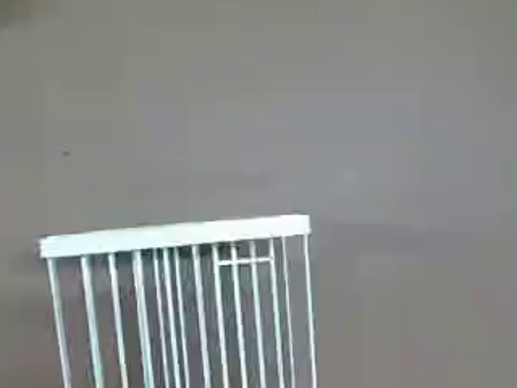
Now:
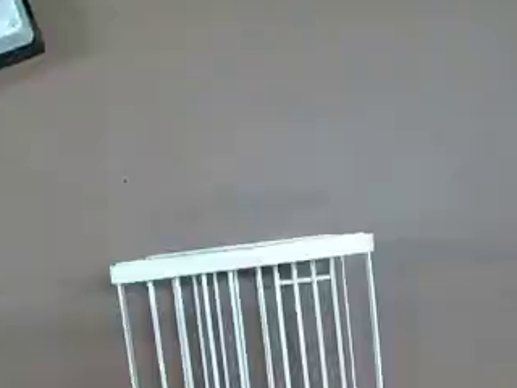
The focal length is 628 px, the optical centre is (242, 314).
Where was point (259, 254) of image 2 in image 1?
[197, 232]
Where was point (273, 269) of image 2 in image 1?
[212, 248]
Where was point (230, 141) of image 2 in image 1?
[172, 118]
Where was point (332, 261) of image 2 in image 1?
[271, 242]
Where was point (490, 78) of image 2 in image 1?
[432, 69]
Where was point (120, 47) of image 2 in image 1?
[61, 15]
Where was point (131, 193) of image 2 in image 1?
[69, 166]
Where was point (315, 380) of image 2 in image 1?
[252, 363]
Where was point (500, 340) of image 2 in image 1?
[432, 328]
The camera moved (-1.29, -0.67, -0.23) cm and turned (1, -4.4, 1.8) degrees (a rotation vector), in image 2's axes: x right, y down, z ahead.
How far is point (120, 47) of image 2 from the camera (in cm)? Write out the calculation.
Match in image 1: (61, 15)
Lens distortion: small
Corrected for the turn = (61, 15) rotated by (-1, 4.4, -1.8) degrees = (105, 39)
Shift in x = 105 - 120 = -15 px
Pixels from centre = 105 - 242 = -137 px
Depth = (focal length · move right - pixels from centre · move ahead) / shift = (628 · (-1.29) - (-137) · (-0.23)) / (-15) = (-810.12 - 31.51) / (-15) = -841.63 / (-15) = 56.1 cm
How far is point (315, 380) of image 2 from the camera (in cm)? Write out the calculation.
Match in image 1: (252, 363)
Lens distortion: small
Corrected for the turn = (252, 363) rotated by (-1, 4.4, -1.8) degrees = (302, 373)
Shift in x = 302 - 315 = -13 px
Pixels from centre = 302 - 242 = 60 px
Depth = (focal length · move right - pixels from centre · move ahead) / shift = (628 · (-1.29) - 60 · (-0.23)) / (-13) = (-810.12 - (-13.8)) / (-13) = -796.32 / (-13) = 61.3 cm
